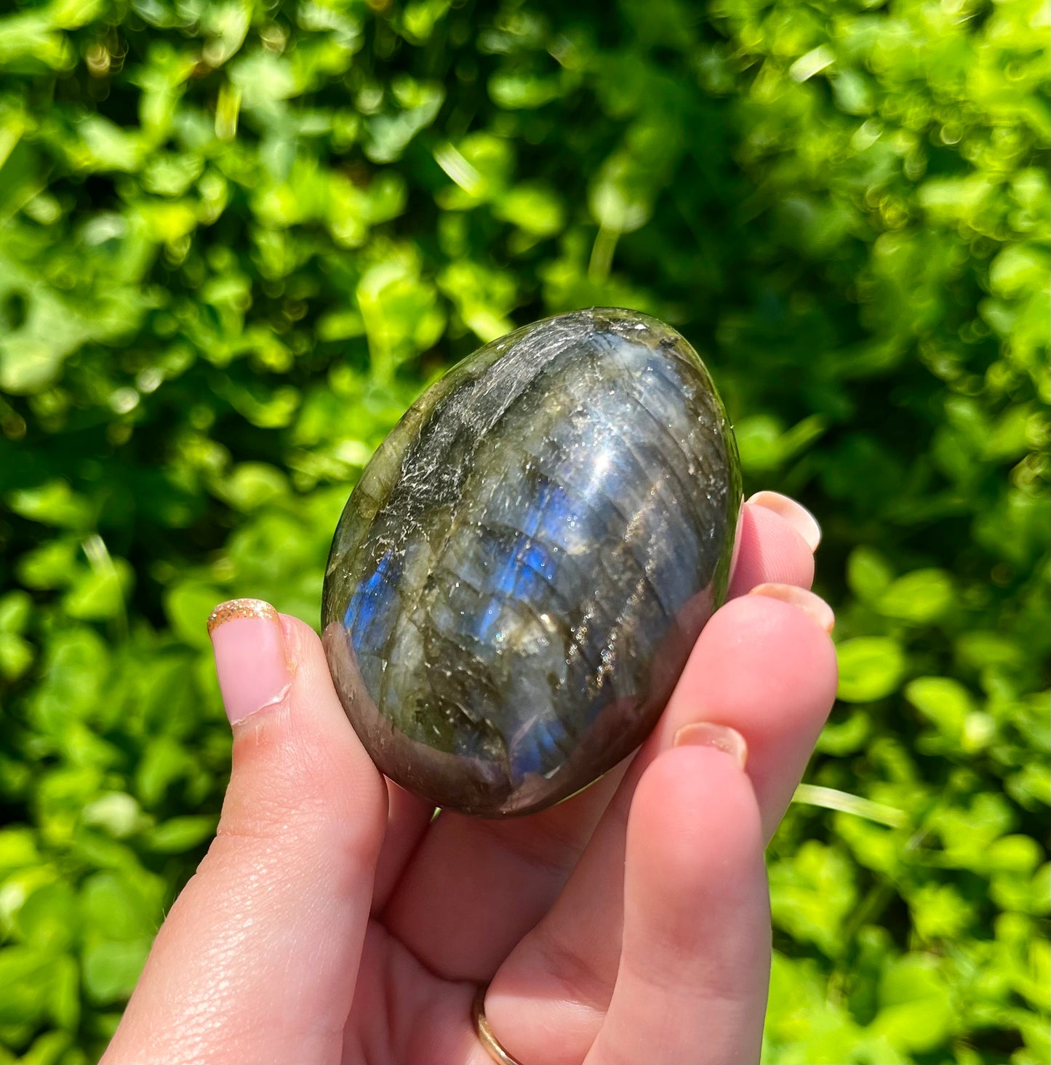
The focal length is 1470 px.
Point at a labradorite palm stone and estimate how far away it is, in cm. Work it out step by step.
Pixel: (534, 560)
Endpoints: (420, 791), (649, 318)
Apparent size = √((649 - 420)² + (791 - 318)²) = 526 px
Real size ≈ 6.0 cm
Distance = focal length · real size / apparent size = 1470 · 6.0 / 526 = 16.8 cm
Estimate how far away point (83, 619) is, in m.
0.23
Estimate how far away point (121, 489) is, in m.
0.23
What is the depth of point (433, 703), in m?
0.17
